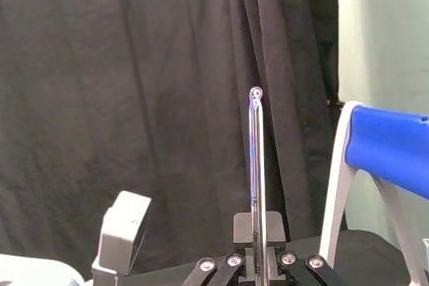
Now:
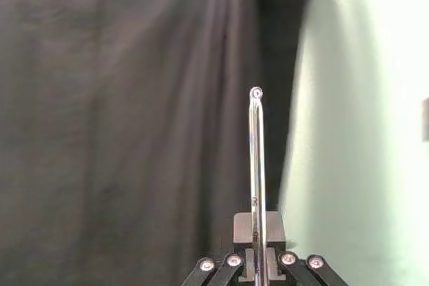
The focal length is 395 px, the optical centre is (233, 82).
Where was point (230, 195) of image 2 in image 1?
[279, 60]
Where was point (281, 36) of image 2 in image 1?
out of view
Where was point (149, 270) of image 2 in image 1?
[217, 153]
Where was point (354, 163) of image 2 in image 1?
[415, 2]
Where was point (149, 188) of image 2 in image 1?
[199, 76]
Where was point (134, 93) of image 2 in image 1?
out of view
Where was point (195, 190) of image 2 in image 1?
[244, 66]
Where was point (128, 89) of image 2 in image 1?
out of view
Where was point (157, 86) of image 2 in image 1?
out of view
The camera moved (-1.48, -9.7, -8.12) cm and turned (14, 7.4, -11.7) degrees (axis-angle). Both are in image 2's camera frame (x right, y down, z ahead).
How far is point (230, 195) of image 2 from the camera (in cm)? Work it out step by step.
Match in image 1: (279, 60)
Lens distortion: small
With the camera's turn undone = (279, 60) rotated by (-14, -7.4, 11.7) degrees = (222, 161)
Shift in y = 161 − 195 = -34 px
Pixels from centre = 161 − 82 = 79 px
Depth = (focal length × move down − pixels from centre × move ahead) / shift = (395 × (-9.7) − 79 × (-8.12)) / (-34) = (-3831.5 − (-641.48)) / (-34) = -3190.02 / (-34) = 93.8 cm
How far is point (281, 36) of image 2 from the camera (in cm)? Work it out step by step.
Match in image 1: out of view, so can't triangulate
Depth by eye ≈ 132.5 cm
